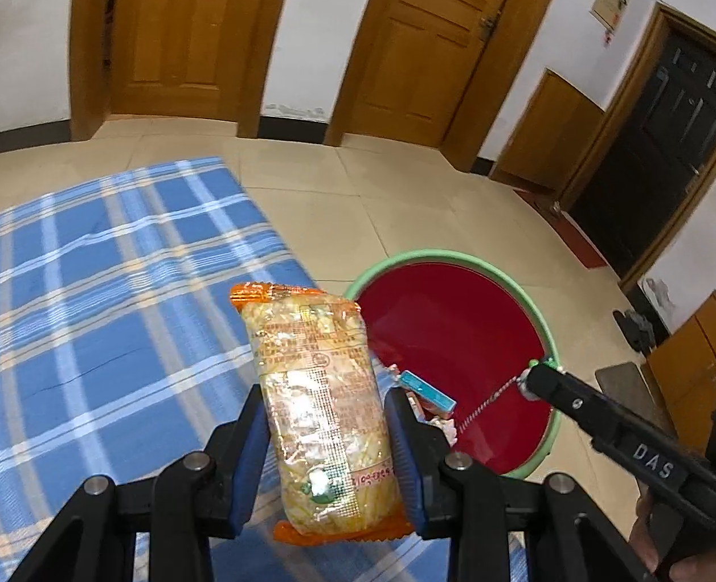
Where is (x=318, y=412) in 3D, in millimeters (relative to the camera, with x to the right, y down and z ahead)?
(-12, 38, 104)

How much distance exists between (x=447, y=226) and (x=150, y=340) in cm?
148.4

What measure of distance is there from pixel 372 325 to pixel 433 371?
14.9cm

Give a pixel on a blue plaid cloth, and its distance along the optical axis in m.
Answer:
[52, 339], 0.161 m

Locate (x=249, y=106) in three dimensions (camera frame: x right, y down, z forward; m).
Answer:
(-0.505, -0.893, 1.461)

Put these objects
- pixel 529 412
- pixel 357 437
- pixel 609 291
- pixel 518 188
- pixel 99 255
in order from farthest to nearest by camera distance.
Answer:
pixel 518 188 → pixel 609 291 → pixel 529 412 → pixel 99 255 → pixel 357 437

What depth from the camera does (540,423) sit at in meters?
0.299

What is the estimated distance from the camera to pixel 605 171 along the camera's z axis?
2069 mm

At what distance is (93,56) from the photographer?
3.343ft

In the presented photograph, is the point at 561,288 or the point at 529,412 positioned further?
the point at 561,288

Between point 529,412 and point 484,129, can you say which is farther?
point 484,129

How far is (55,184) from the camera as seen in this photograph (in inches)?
38.83

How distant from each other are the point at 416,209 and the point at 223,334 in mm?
1443

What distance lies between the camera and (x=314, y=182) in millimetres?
1448

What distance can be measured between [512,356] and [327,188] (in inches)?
47.89

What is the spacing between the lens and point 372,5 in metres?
1.213

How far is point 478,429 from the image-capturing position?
41.6 cm

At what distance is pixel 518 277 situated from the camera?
57.50 inches

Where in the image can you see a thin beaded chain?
[488,402]
